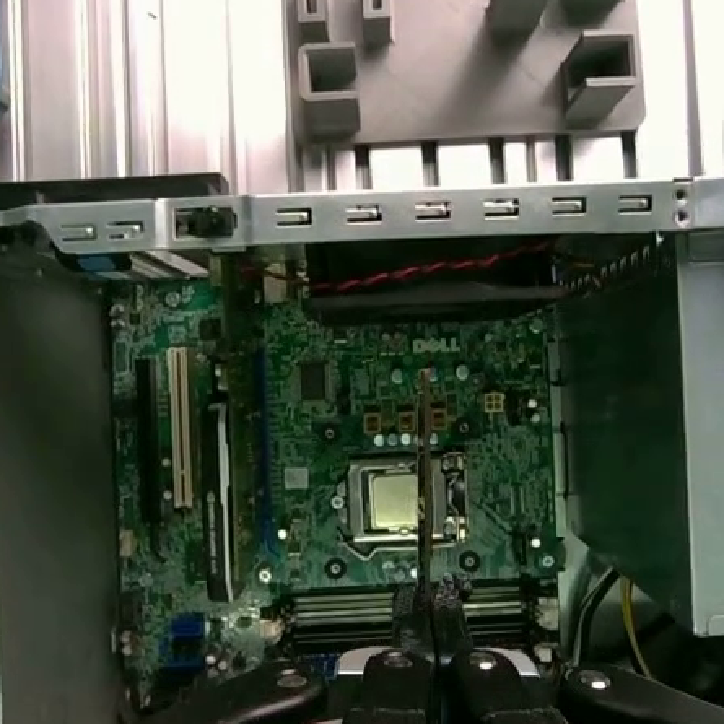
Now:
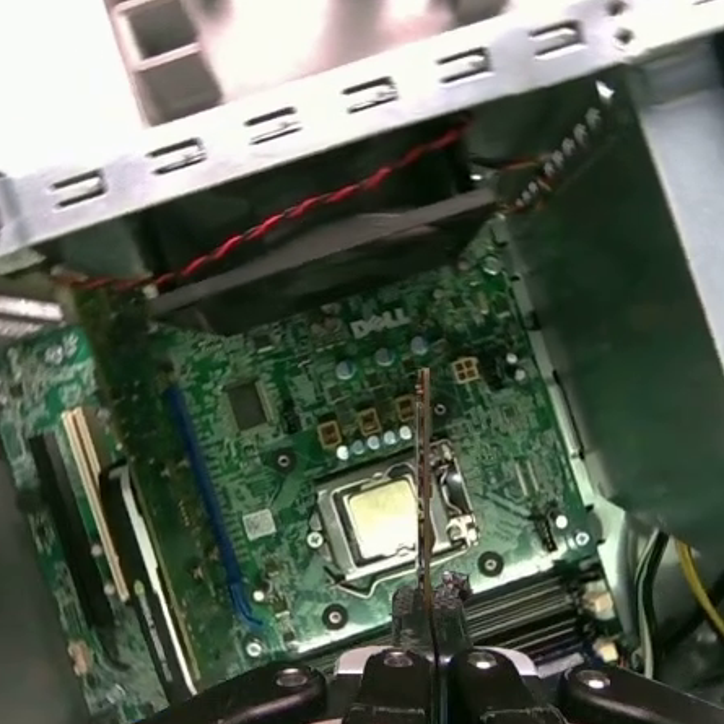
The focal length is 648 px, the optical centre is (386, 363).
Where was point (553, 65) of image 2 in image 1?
[628, 221]
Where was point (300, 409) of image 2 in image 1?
[353, 396]
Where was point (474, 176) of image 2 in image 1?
[553, 276]
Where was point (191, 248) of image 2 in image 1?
[347, 270]
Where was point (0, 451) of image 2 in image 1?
[109, 363]
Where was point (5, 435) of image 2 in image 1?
[116, 351]
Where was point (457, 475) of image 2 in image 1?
[463, 484]
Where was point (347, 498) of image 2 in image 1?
[371, 477]
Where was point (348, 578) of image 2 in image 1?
[355, 540]
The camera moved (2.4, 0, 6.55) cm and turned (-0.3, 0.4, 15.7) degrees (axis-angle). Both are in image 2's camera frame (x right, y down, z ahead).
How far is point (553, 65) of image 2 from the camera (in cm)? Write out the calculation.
Match in image 1: (628, 221)
Lens distortion: small
Corrected for the turn = (628, 221) rotated by (0.3, -0.4, -15.7) degrees = (575, 158)
Parallax in y = 158 - 65 = 93 px
Pixels from centre = 158 - 363 = -205 px
Depth = (focal length · move down - pixels from centre · move ahead) / parallax = (648 · 0 - (-205) · 6.55) / 93 = (0 - (-1342.75)) / 93 = 1342.75 / 93 = 14.4 cm
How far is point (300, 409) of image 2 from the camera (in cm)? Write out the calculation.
Match in image 1: (353, 396)
Lens distortion: small
Corrected for the turn = (353, 396) rotated by (0.3, -0.4, -15.7) degrees = (358, 401)
Parallax in x = 358 - 300 = 58 px
Pixels from centre = 358 - 386 = -28 px
Depth = (focal length · move right - pixels from centre · move ahead) / parallax = (648 · 2.4 - (-28) · 6.55) / 58 = (1555.2 - (-183.4)) / 58 = 1738.6 / 58 = 30.0 cm
